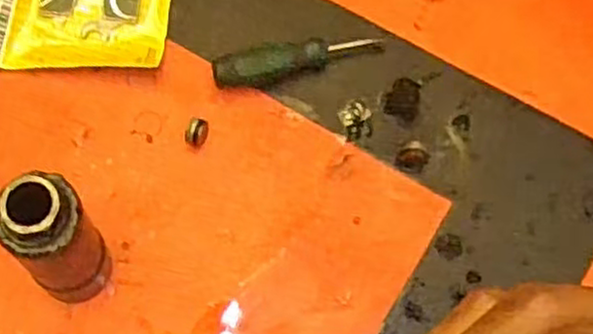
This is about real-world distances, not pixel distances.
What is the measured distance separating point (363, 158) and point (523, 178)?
4.78 inches

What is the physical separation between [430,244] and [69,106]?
294 millimetres

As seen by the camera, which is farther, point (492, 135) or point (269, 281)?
point (492, 135)

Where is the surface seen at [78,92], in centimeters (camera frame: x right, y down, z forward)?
(-17.4, -6.0, 57.0)

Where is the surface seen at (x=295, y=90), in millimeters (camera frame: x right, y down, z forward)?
(-2, -61, 593)

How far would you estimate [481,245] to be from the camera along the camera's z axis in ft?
1.843

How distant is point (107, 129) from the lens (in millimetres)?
562

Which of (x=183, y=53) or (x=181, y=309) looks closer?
(x=181, y=309)

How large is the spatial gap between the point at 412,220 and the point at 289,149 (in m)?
0.104

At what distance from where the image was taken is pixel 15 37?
1.884ft

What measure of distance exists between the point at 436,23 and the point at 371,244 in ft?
0.657

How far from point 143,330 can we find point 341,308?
142 millimetres

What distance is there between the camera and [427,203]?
56.5cm

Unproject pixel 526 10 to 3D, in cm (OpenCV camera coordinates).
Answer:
(18.5, -12.9, 64.4)

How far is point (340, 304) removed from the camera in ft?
1.751

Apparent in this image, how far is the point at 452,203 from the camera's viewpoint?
1.861ft

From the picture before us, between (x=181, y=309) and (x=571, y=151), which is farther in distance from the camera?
(x=571, y=151)

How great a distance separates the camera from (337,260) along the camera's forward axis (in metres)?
0.542

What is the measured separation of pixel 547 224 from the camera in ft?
1.892

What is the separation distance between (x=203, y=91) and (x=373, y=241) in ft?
0.578

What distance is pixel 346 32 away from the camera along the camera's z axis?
0.618 metres
